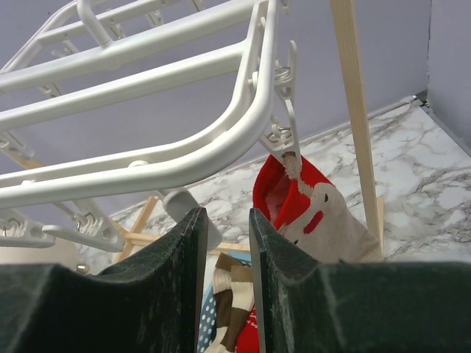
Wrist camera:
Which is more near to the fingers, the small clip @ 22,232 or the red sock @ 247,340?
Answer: the small clip
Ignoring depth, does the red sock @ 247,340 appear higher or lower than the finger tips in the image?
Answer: lower
